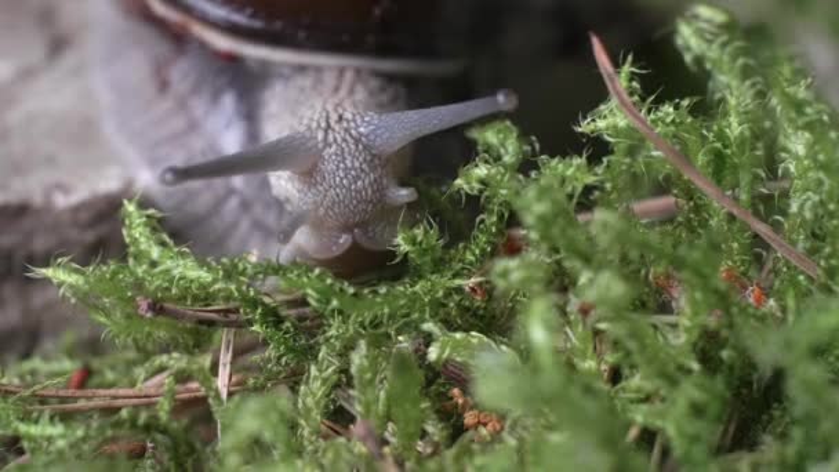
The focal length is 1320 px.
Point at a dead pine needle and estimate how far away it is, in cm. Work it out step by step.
Pixel: (690, 166)
Edge pixels: (591, 39), (817, 276)
Apparent size = √((817 - 591)² + (276 - 39)²) = 327 px
Physical size ≈ 3.7 cm
Distance from the camera = focal length · physical size / apparent size = 1320 · 3.7 / 327 = 14.9 cm
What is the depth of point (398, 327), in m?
0.149
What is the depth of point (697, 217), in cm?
15.4
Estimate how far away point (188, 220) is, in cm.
21.4
